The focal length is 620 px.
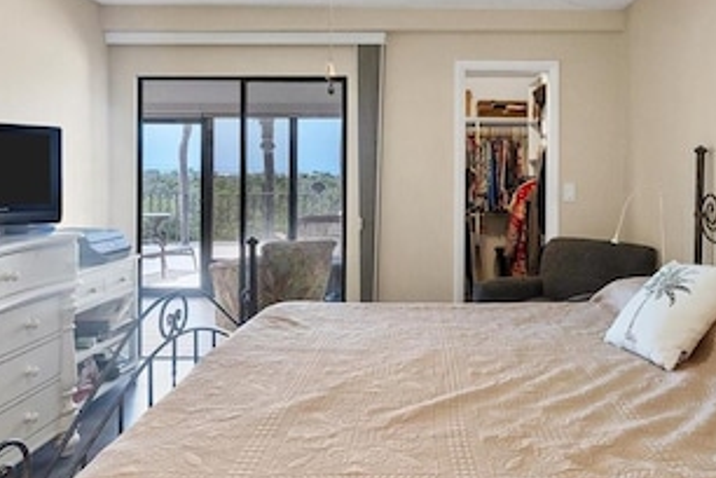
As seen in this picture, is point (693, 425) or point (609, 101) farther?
point (609, 101)

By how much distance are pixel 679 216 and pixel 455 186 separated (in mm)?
1505

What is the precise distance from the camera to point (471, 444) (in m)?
1.47

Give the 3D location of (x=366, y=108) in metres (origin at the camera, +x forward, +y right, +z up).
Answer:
(4.16, 0.07, 0.90)

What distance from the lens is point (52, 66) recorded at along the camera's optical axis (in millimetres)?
3734

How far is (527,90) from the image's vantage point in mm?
5392

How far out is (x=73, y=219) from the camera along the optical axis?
160 inches

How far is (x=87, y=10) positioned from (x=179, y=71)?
659 mm

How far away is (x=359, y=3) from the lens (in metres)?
3.93

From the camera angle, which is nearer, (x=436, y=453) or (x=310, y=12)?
(x=436, y=453)

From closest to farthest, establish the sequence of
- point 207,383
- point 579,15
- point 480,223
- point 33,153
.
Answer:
point 207,383 < point 33,153 < point 579,15 < point 480,223

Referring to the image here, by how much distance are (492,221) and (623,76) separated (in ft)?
5.86

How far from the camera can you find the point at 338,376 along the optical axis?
6.53 feet

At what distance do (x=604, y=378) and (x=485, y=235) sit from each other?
348cm

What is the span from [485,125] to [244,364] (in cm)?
383

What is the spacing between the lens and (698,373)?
180cm

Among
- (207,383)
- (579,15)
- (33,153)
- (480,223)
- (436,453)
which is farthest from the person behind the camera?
(480,223)

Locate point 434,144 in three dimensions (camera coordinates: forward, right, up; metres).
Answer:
(4.18, 0.54, 0.67)

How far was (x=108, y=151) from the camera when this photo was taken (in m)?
4.47

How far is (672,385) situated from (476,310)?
1.11 meters

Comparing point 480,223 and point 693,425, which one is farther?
point 480,223

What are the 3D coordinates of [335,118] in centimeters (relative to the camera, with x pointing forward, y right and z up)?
(436, -14, 88)

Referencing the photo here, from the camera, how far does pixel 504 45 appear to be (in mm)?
4008
